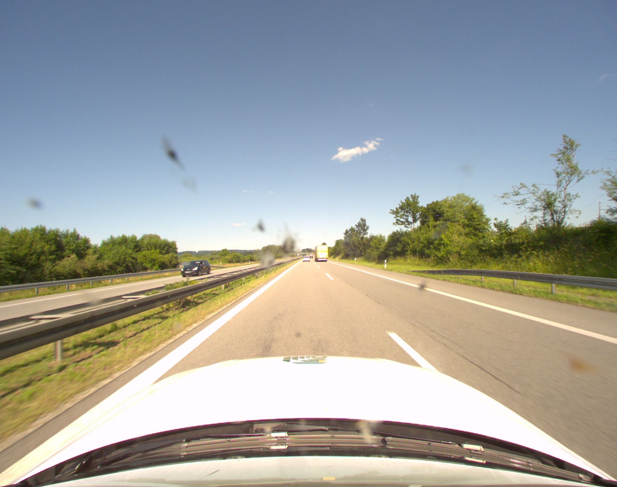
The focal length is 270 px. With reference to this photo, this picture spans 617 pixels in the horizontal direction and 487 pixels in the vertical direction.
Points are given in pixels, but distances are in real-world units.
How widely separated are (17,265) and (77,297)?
18778mm

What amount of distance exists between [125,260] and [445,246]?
127 ft

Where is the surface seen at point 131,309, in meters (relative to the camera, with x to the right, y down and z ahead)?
(-3.43, 1.27, 5.09)

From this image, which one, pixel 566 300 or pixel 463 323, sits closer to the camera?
pixel 463 323

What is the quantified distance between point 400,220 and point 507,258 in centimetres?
1799

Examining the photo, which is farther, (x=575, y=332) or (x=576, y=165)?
(x=576, y=165)

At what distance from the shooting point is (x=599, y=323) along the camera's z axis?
5890mm

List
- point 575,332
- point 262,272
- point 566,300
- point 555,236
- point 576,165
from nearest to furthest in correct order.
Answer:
1. point 575,332
2. point 566,300
3. point 576,165
4. point 555,236
5. point 262,272

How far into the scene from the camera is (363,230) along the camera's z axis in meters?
59.7

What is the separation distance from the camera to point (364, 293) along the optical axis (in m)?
10.7

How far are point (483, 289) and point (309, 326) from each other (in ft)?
31.1

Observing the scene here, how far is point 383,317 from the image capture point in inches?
257

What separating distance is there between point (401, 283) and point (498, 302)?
19.2 ft

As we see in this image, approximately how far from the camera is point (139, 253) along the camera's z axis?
43.5 metres

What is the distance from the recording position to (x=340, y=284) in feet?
45.9

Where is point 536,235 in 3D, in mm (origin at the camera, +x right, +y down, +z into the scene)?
(13863, -466, 16942)

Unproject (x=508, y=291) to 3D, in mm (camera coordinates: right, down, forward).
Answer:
(7772, 1861, 10707)

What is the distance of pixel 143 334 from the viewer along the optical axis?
5.31 metres

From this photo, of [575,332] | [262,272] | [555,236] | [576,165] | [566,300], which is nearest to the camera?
[575,332]

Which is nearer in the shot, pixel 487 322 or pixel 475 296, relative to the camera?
pixel 487 322

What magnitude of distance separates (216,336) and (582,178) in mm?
18989

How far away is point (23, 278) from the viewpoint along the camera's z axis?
79.7 feet

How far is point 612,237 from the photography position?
12291mm
